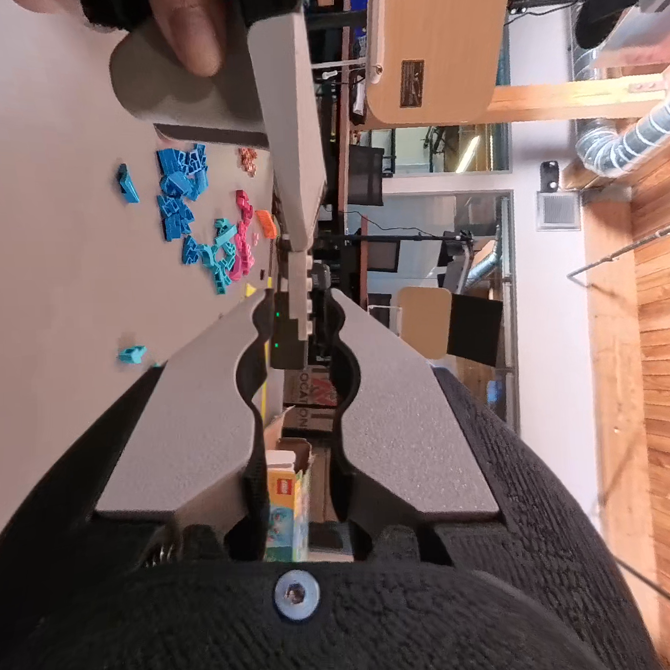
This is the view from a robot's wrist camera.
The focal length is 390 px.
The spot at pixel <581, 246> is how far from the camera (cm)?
Its depth is about 402.8 cm.
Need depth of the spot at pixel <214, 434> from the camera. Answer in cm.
7.6 cm or so.
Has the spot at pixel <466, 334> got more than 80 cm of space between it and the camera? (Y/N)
Y
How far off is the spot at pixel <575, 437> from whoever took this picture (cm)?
The spot at pixel <575, 437> sits about 387.2 cm away.
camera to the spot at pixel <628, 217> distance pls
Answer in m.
3.977 m from the camera.
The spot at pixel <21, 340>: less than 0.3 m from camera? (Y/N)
Y
